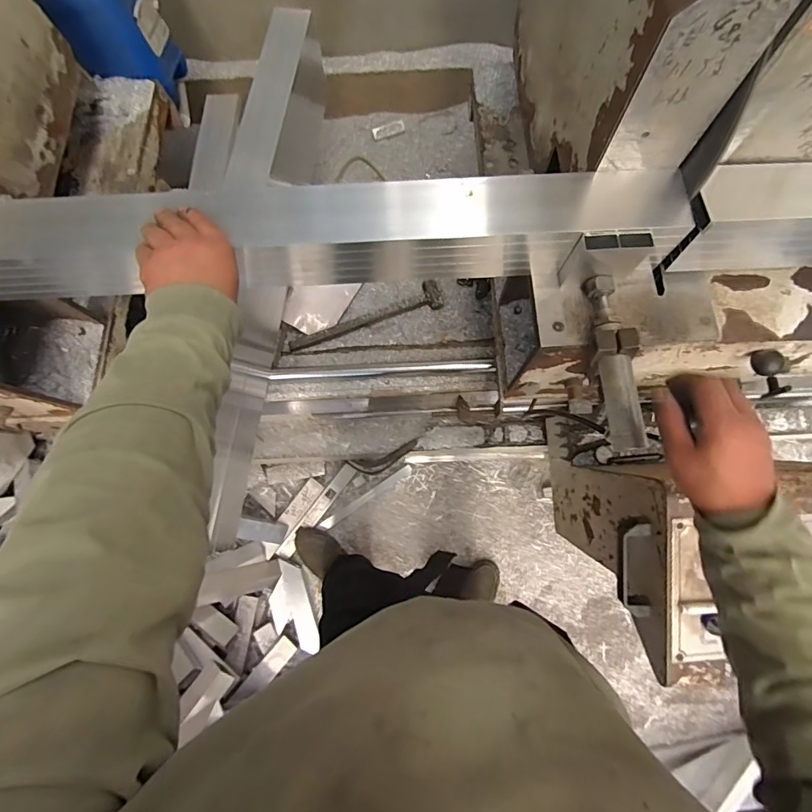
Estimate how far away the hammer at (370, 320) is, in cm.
104.7
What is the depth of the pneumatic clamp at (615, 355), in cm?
53.4
